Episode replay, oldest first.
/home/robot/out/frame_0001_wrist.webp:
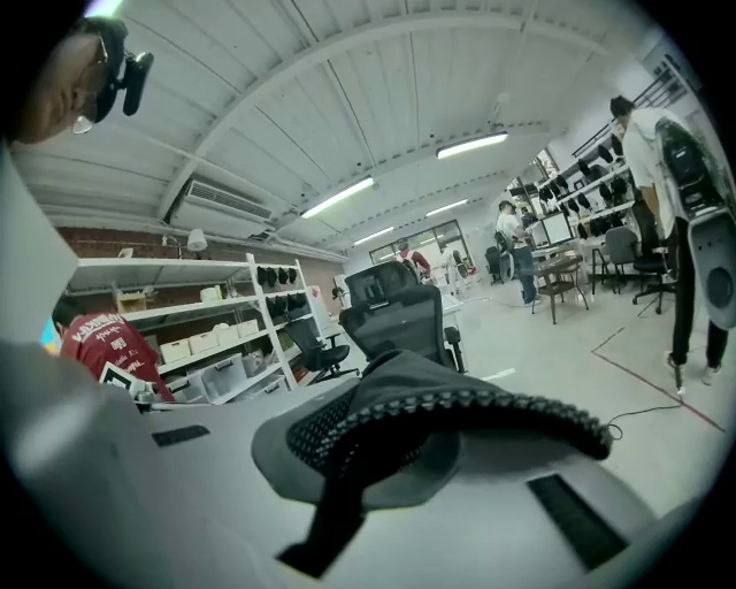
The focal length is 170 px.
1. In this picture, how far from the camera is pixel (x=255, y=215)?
7 feet
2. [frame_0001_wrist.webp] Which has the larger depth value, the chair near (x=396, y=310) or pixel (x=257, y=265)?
pixel (x=257, y=265)
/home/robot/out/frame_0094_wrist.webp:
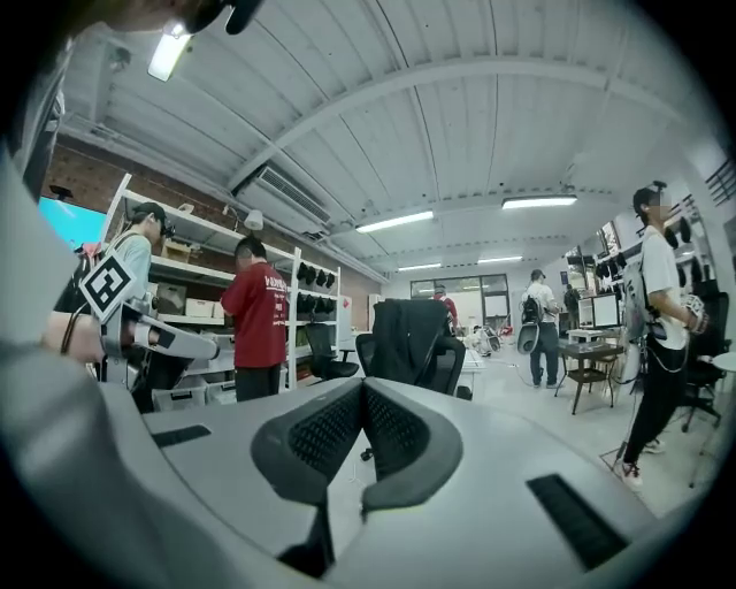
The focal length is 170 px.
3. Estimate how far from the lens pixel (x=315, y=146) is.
5 feet
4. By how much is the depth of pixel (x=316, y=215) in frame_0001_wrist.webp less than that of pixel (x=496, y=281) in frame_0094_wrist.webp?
5 feet
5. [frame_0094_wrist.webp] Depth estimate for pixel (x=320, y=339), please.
8 feet
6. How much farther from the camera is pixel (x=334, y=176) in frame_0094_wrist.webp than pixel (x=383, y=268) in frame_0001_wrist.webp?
4 feet
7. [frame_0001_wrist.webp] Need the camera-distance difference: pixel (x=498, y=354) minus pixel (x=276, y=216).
-4 feet
